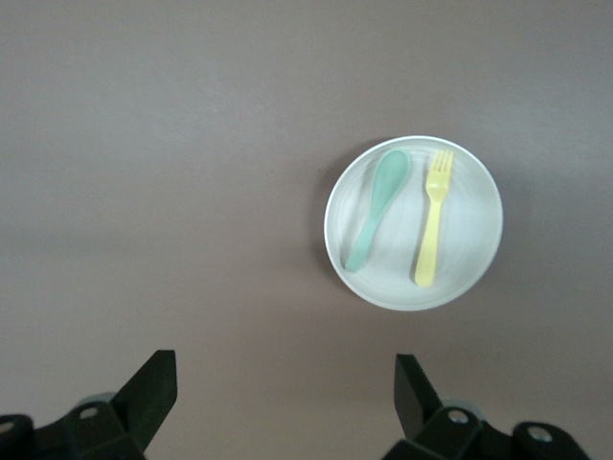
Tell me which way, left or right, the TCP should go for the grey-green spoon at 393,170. Confirmed: right.
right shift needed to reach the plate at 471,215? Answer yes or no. yes
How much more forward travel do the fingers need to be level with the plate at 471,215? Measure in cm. About 27.5 cm along the axis.
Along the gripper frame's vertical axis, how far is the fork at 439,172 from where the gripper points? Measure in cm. You'd move 10.9 cm up.
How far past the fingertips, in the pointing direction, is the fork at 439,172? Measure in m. The fork at 439,172 is 0.266 m ahead.
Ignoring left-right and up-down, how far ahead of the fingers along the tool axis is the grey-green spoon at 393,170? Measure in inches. 10.2 in more.
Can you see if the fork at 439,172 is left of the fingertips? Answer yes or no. no
